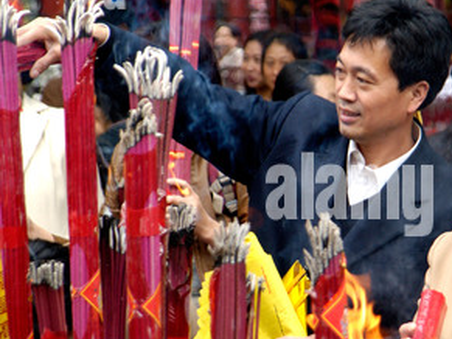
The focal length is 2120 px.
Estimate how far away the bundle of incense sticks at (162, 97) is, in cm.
287.2
